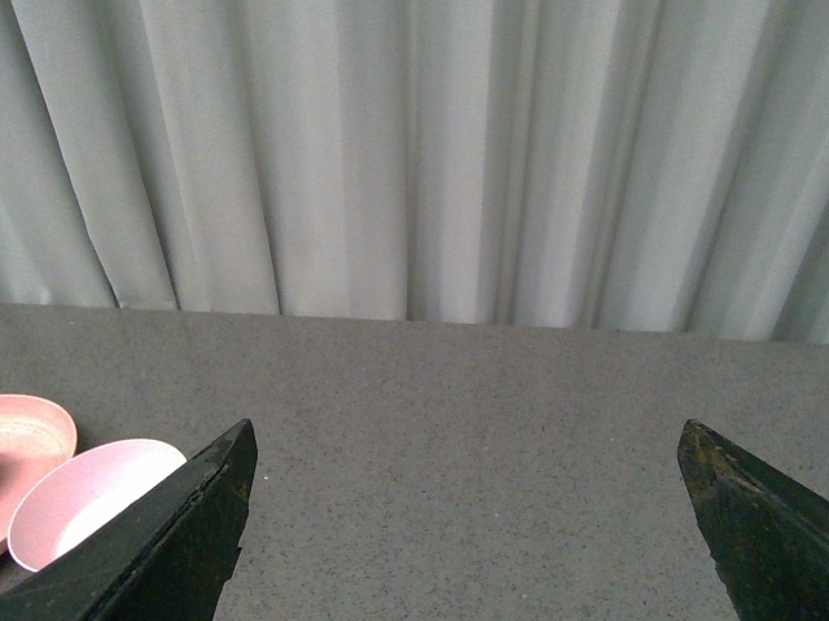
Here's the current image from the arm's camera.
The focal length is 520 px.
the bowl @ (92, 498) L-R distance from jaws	Left by 27.6 centimetres.
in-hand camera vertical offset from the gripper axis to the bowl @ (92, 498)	Down by 27.4 centimetres.
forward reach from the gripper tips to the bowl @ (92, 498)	21.5 centimetres.
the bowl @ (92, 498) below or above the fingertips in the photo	Below.
